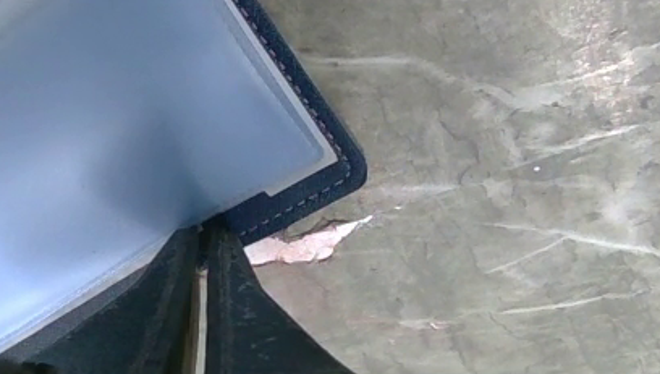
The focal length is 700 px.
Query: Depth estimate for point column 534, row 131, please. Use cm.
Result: 14.8
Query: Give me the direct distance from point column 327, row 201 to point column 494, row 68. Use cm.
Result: 4.2
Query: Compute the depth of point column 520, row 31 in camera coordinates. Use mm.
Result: 137
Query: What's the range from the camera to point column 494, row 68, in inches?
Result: 5.5
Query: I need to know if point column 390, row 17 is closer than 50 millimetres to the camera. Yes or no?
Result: No.
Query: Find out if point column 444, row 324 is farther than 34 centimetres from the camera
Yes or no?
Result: No.
